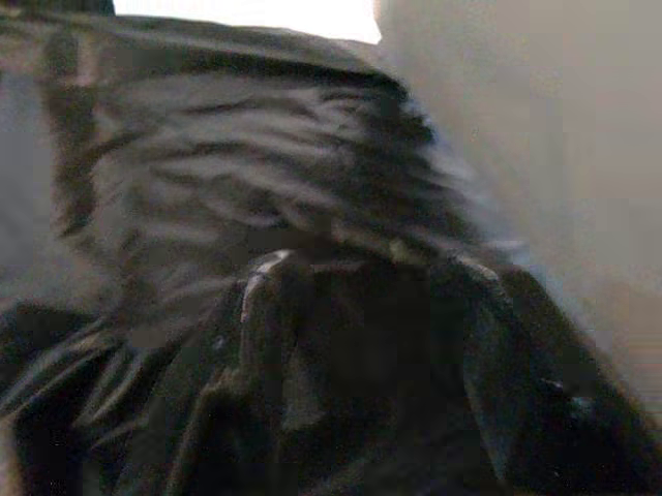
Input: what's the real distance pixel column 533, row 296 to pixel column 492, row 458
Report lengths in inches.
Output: 1.1 in
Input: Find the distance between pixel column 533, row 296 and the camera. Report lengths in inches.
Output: 2.7 in
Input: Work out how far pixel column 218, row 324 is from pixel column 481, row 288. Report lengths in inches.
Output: 1.8 in
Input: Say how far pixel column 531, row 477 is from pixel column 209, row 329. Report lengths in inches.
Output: 2.2 in
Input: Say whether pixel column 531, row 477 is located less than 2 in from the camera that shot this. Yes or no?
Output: no
